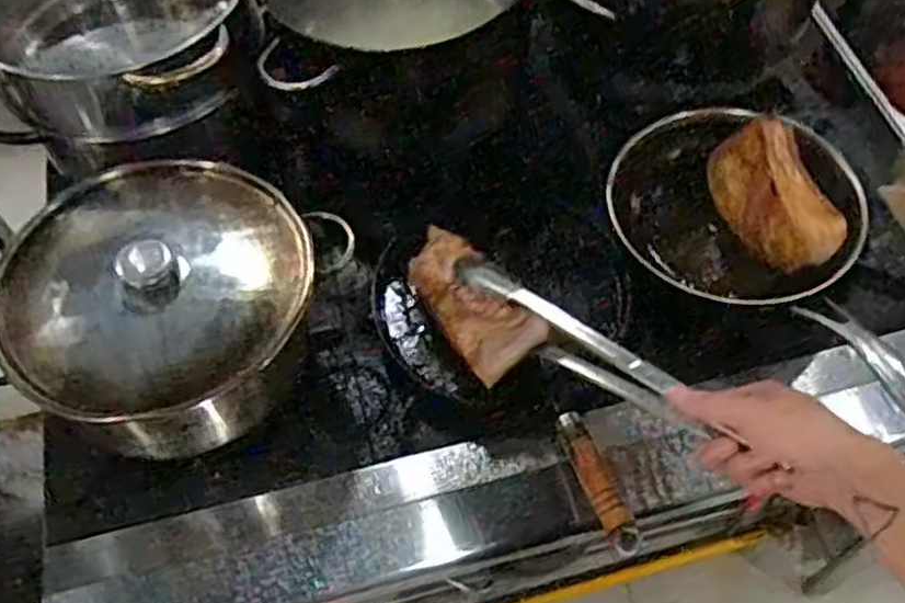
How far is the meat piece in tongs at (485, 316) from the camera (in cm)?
74.1
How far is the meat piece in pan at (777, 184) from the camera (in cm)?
79.4
